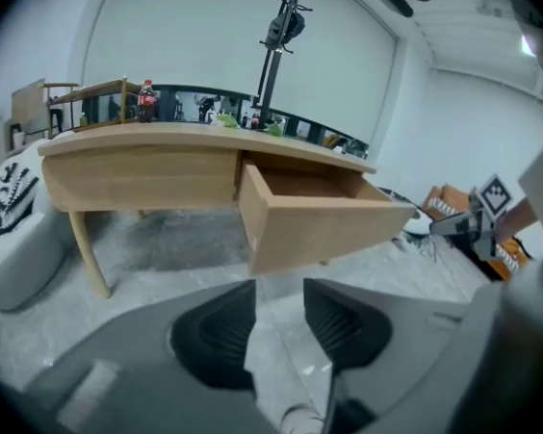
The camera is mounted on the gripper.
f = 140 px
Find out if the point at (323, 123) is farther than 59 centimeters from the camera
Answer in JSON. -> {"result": true}
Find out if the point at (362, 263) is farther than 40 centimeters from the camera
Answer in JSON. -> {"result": true}
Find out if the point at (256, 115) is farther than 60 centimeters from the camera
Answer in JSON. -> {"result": true}
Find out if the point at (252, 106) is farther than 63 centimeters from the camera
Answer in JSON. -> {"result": true}
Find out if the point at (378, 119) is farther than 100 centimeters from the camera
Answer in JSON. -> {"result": true}
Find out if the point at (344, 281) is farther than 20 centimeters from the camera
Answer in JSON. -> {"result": true}
